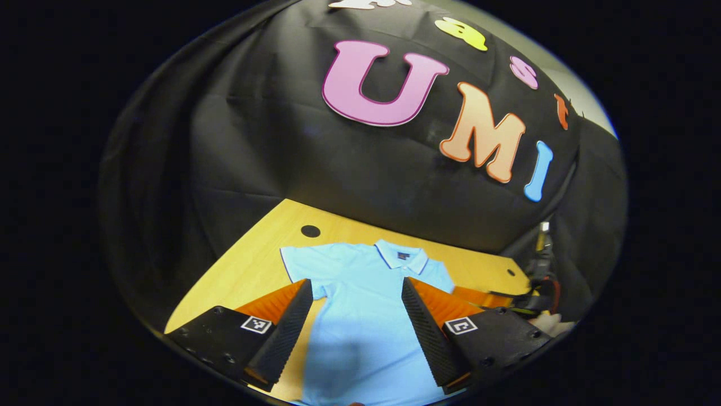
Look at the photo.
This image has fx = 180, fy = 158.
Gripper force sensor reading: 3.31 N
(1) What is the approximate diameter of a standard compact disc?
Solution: A standard compact disc is approximately 12 centimetres in diameter.
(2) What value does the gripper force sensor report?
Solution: 3.31 N
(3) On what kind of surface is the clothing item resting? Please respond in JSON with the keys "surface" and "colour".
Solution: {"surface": "table", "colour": "light yellow-brown"}
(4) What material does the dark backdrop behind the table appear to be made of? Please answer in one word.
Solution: Fabric
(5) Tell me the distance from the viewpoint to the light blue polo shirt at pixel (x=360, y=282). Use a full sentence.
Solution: Seen from the camera, the light blue polo shirt at pixel (x=360, y=282) lies at a depth of 34.3 centimeters.
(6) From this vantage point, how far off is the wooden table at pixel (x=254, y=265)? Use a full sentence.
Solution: The wooden table at pixel (x=254, y=265) is at a depth of 29.0 centimeters.
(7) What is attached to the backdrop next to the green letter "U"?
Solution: The "U" is pink-purple, not green; an orange "M" is next to it.
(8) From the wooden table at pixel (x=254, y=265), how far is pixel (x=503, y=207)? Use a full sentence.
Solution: The distance of the wooden table at pixel (x=254, y=265) from pixel (x=503, y=207) is about 76.5 centimeters.
